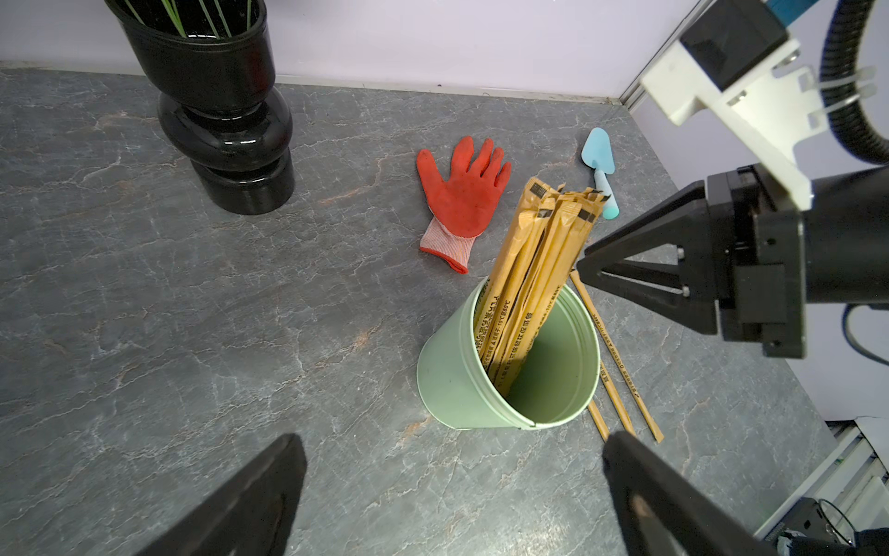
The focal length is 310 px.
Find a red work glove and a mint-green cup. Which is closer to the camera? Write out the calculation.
Red work glove: at (461, 199), depth ~ 43.9 cm
Mint-green cup: at (563, 342), depth ~ 23.5 cm
Depths: 23.5 < 43.9
Answer: mint-green cup
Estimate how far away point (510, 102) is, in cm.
58.7
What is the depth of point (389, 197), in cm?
41.7
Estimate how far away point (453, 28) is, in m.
0.489
